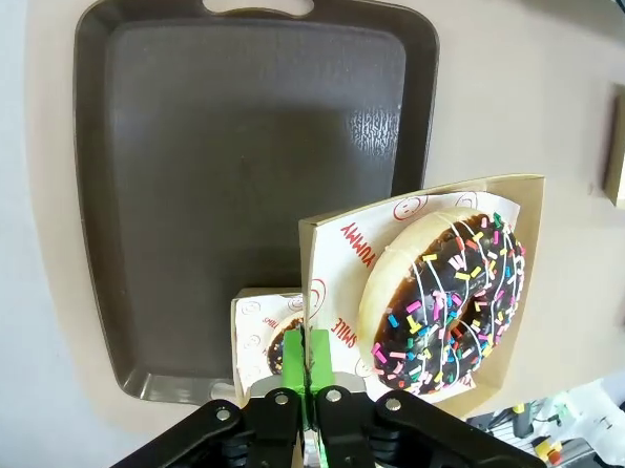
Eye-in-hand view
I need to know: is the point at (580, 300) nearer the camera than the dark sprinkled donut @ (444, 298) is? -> no
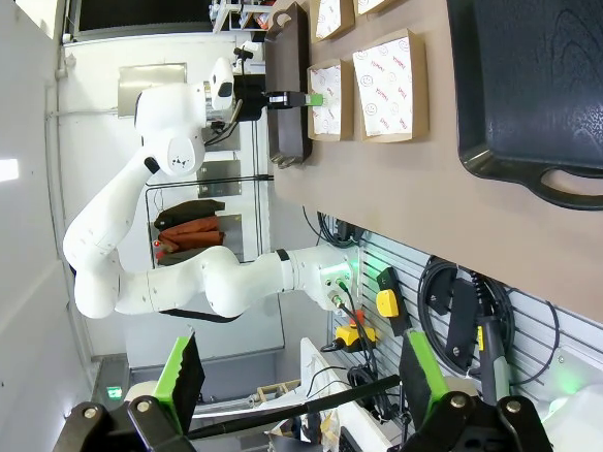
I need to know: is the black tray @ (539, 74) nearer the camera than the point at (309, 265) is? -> yes
